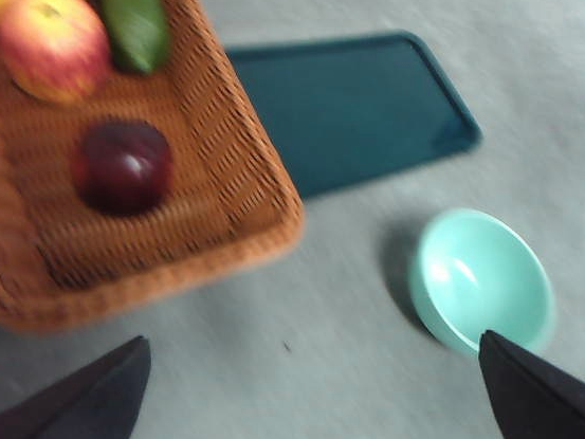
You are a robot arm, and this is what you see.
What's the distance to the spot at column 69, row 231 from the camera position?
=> Approx. 33 centimeters.
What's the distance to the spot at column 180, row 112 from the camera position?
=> Approx. 41 centimeters.
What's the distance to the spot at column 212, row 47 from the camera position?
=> Approx. 38 centimeters.
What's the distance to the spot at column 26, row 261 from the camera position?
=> Approx. 30 centimeters.
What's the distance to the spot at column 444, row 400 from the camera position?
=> Approx. 37 centimeters.
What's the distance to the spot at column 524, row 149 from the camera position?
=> Approx. 55 centimeters.
